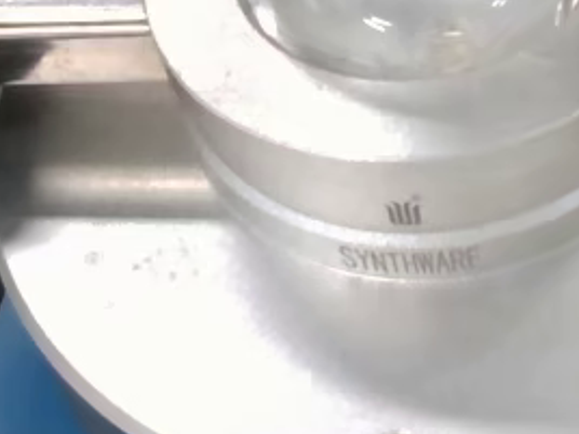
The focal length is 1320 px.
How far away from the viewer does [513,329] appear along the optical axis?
7.04 inches

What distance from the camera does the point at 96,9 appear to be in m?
0.194

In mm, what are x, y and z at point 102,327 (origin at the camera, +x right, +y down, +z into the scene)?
(-27, 16, 191)

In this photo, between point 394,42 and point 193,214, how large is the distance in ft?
0.149

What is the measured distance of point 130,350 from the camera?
0.187m

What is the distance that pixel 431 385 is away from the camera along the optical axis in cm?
17.6

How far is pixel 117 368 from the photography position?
186mm

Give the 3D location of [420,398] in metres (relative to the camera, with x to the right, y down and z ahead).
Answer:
(0.017, 0.024, 0.176)

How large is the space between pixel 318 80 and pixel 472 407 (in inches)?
1.88

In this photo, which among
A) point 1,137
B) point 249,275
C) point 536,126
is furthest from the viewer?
point 1,137

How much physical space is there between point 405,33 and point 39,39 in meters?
0.057

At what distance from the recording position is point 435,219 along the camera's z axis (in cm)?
17.5

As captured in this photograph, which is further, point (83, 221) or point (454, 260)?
point (83, 221)

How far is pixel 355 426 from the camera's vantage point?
0.573 feet

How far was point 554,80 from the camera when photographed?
168 mm

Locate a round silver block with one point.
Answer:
(433,186)

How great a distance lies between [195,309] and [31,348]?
5.1cm

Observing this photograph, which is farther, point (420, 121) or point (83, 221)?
point (83, 221)
